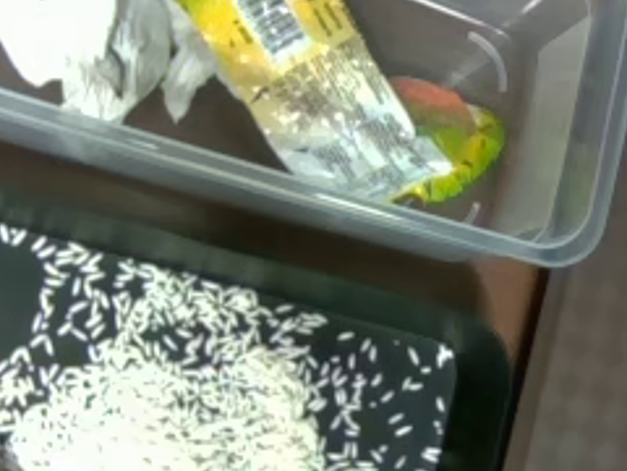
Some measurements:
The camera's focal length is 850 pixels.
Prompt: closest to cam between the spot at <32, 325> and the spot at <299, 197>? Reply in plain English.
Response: The spot at <299, 197>, it seems.

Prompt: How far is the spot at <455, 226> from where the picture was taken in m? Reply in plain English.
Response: Somewhere near 0.284 metres.

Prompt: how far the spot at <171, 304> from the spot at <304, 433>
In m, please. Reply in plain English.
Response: Around 0.073 metres, point to point.

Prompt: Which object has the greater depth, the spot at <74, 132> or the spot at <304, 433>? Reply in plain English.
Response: The farther one is the spot at <304, 433>.

